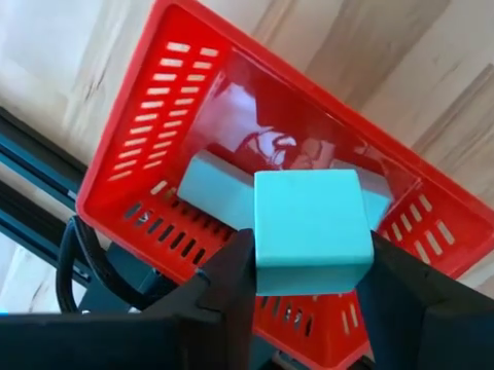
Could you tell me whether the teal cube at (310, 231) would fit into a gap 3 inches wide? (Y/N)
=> Y
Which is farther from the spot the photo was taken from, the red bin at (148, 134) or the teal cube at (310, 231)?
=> red bin
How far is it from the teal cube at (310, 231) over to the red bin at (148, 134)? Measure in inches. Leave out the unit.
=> 4
